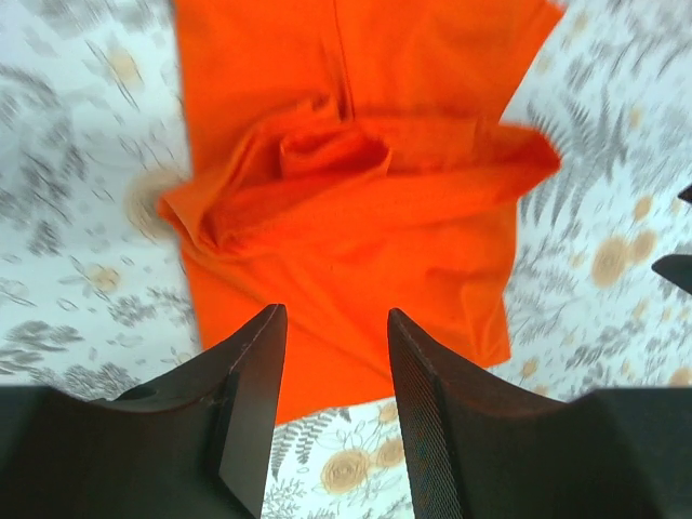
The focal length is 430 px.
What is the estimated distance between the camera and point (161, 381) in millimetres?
81

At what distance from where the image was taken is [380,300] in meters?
0.26

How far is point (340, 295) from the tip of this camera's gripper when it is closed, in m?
0.10

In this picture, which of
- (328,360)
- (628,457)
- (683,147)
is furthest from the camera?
(683,147)

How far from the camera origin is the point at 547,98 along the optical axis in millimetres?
301

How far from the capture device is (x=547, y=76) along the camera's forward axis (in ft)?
0.97

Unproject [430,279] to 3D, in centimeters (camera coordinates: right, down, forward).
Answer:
(6.0, 1.0, 27.5)

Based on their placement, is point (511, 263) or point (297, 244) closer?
point (297, 244)

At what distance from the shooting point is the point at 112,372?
24.2 centimetres

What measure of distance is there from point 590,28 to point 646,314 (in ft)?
0.91

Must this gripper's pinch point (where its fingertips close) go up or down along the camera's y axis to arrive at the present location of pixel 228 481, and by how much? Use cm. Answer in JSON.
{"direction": "down", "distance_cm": 2.0}

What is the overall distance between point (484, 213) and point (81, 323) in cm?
25.5

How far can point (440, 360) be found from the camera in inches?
3.69

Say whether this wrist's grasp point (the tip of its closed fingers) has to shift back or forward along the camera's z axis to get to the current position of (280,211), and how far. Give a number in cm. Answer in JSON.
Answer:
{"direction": "forward", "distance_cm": 6.4}

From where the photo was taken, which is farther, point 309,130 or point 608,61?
point 608,61

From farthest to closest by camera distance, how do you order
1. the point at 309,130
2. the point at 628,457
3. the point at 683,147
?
1. the point at 683,147
2. the point at 309,130
3. the point at 628,457

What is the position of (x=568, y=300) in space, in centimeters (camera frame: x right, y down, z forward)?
(20.1, 3.2, 36.7)

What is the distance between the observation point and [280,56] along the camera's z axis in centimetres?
21.8

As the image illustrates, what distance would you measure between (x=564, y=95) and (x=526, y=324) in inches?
7.14

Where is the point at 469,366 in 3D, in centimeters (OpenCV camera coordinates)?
(2.8, 2.2, 9.1)

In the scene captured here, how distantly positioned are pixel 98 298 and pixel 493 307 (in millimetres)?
248

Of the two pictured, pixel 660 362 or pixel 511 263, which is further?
pixel 660 362

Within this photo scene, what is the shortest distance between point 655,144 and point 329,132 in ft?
1.02

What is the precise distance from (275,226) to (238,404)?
14.7 centimetres

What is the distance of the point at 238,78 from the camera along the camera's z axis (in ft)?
0.71

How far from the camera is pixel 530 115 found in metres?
0.30

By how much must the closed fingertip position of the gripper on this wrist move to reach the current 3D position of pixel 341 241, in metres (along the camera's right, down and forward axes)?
(0.003, -0.030, 0.093)
